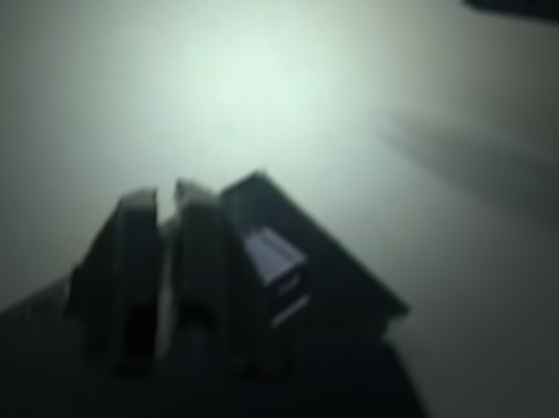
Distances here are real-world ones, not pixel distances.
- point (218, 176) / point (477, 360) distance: 9.3 centimetres
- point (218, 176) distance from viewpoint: 16.4 centimetres
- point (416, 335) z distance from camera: 14.4 centimetres
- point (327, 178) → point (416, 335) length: 6.0 centimetres
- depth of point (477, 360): 14.3 centimetres
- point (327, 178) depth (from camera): 17.7 centimetres
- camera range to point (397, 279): 15.4 centimetres
